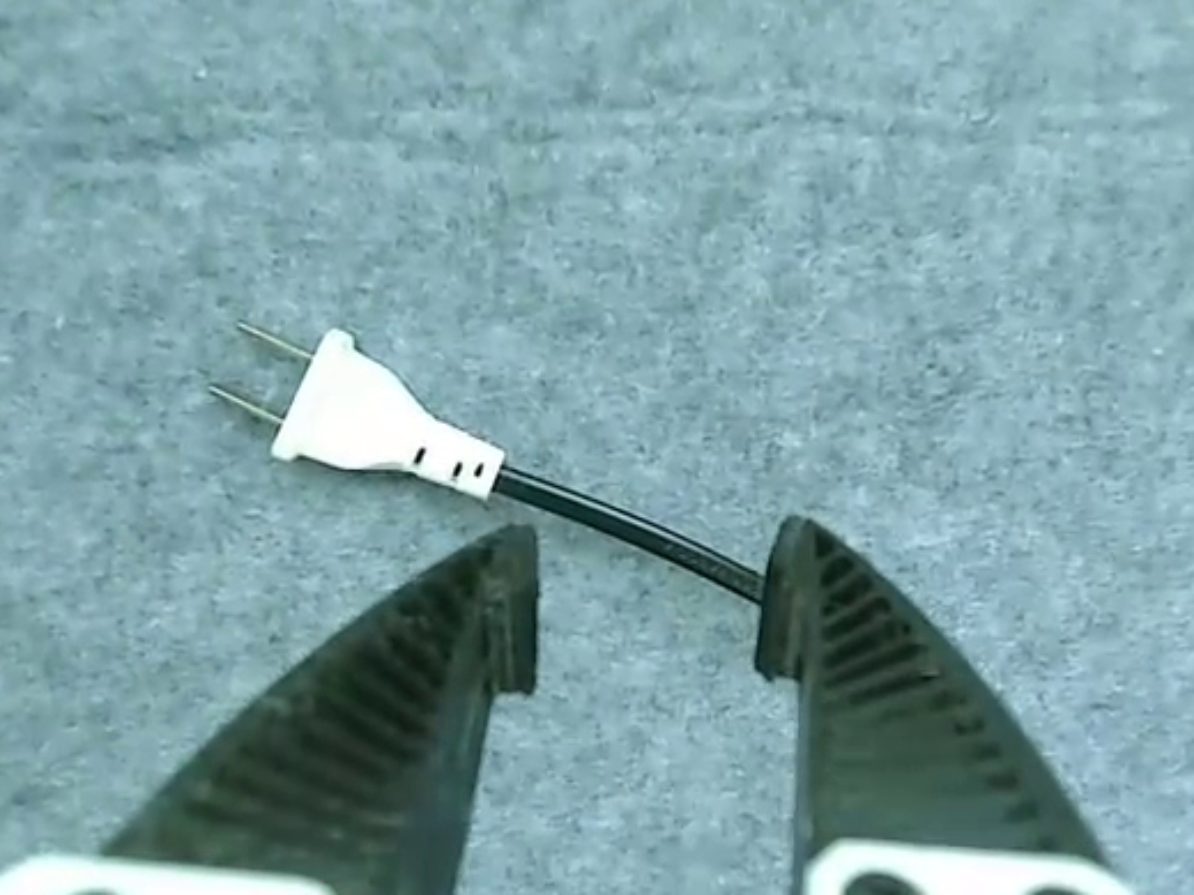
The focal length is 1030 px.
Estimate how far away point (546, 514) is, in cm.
20.3
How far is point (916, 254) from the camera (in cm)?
20.2
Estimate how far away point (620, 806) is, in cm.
21.6
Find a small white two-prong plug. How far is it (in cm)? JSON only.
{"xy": [355, 419], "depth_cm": 18.3}
